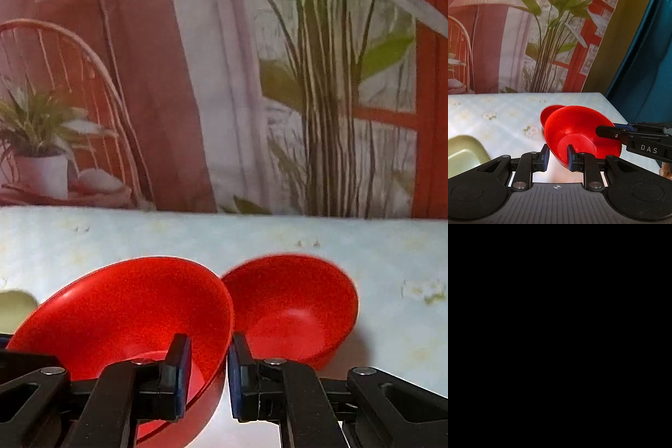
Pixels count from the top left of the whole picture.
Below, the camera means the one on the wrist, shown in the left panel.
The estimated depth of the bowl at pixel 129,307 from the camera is 20.4 cm.
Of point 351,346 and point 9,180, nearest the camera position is point 351,346.
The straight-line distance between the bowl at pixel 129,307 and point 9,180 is 71.6 cm.
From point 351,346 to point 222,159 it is 34.4 cm.
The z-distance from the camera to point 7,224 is 63.3 cm.
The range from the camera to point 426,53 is 39.5 cm.
